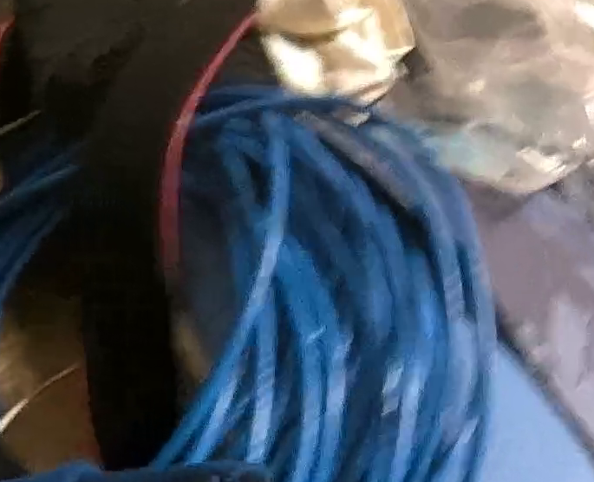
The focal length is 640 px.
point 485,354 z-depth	226 mm.
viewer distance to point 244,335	215 mm.
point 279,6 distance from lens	338 mm.
